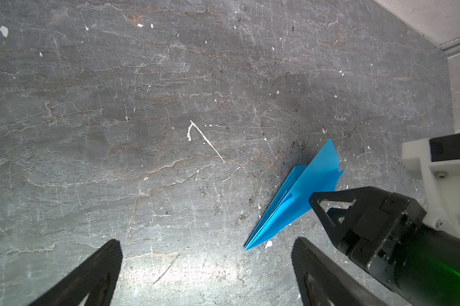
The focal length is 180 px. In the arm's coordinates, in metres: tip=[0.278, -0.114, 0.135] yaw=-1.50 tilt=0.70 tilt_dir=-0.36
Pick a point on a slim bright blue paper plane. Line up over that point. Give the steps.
Slim bright blue paper plane: pixel (297, 197)
Going straight down, the gripper lands at: (170, 213)
Gap right in the image ≈ 0.182 m
Gap up in the image ≈ 0.012 m
Image right, in the arm's axes = (cos(yaw), sin(yaw)) = (cos(-1.50), sin(-1.50)) = (0.071, -0.997)
Image up, in the arm's axes = (-sin(yaw), cos(yaw)) = (0.997, 0.071)
Move = gap right × image right + gap up × image up = 0.182 × (0.071, -0.997) + 0.012 × (0.997, 0.071) = (0.025, -0.181) m
New position = tip + move = (0.278, -0.114) + (0.025, -0.181) = (0.303, -0.295) m
Length of the move = √(0.025² + (-0.181)²) = 0.183 m
Lined up before the move (within 0.02 m)? 0.183 ≥ 0.02, so no
